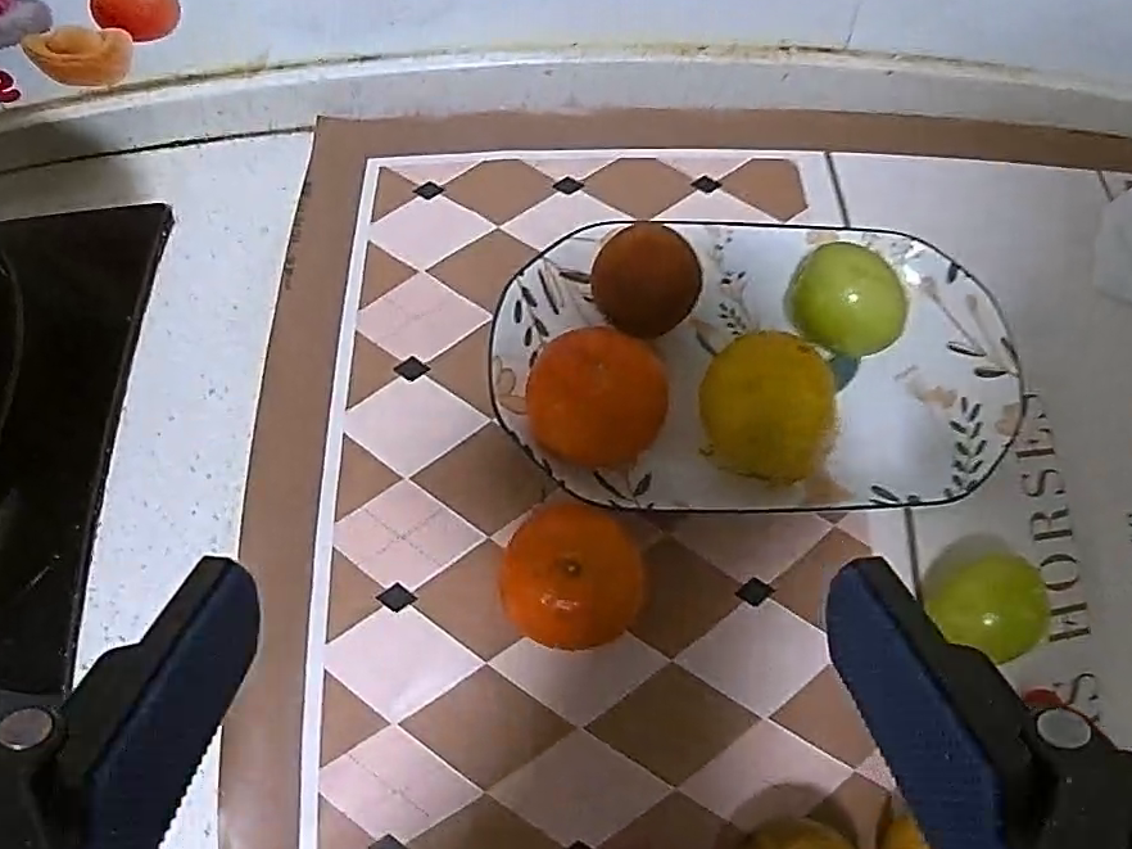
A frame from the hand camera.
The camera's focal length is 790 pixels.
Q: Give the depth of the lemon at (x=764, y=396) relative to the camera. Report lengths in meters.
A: Approximately 0.324 m.
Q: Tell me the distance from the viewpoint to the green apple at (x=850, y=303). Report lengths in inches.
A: Approximately 13.9 in.
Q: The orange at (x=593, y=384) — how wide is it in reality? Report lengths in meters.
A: Approximately 0.062 m.
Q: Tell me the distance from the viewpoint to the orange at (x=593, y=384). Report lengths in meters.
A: Approximately 0.335 m.
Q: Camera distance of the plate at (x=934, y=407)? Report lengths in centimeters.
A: Approximately 37.3 cm.
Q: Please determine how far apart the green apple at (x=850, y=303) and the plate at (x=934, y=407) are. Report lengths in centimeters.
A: Approximately 8.2 cm.
